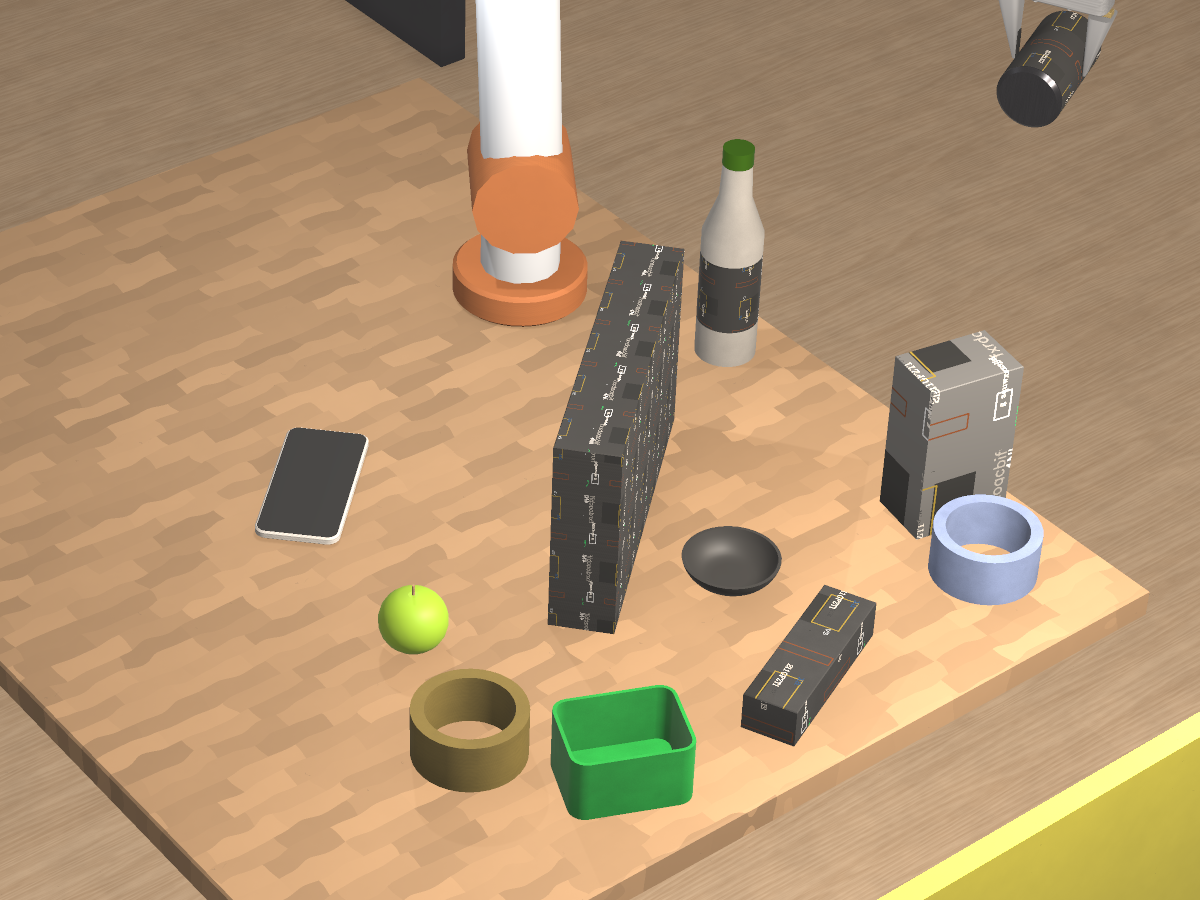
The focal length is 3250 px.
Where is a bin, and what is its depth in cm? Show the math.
Position in the image: (622, 752)
Opposite edges: (550, 763), (695, 741)
Size in the image = √((695 − 550)² + (763 − 741)²) = 147 px
Physical size ≈ 12.1 cm
Depth = focal length × physical size / size in the image = 3250 × 12.1 / 147 = 267.5 cm
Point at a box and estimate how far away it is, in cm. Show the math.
Position in the image: (808, 665)
Opposite edges: (780, 644), (837, 684)
Size in the image = √((837 − 780)² + (684 − 644)²) = 70 px
Physical size ≈ 5.9 cm
Depth = focal length × physical size / size in the image = 3250 × 5.9 / 70 = 273.9 cm
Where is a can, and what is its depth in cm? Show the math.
Position in the image: (1045, 70)
Opposite edges: (1022, 49), (1076, 88)
Size in the image = √((1076 − 1022)² + (88 − 49)²) = 67 px
Physical size ≈ 6.4 cm
Depth = focal length × physical size / size in the image = 3250 × 6.4 / 67 = 310.4 cm
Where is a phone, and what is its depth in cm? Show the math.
Position in the image: (312, 486)
Opposite edges: (273, 473), (351, 498)
Size in the image = √((351 − 273)² + (498 − 473)²) = 82 px
Physical size ≈ 7.9 cm
Depth = focal length × physical size / size in the image = 3250 × 7.9 / 82 = 313.1 cm
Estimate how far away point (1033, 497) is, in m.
4.324
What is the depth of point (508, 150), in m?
3.100
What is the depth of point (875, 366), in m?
4.551
